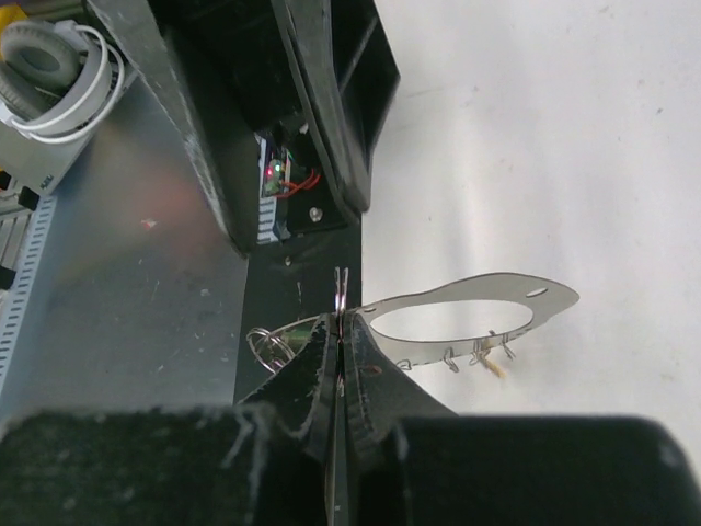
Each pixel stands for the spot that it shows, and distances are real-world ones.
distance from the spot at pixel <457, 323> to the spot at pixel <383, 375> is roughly 317 mm
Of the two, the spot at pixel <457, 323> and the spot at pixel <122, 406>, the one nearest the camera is the spot at pixel <457, 323>.
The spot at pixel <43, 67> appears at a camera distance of 718 mm.
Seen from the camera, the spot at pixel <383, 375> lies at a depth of 93 mm.
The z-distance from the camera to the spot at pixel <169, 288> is 528 mm.
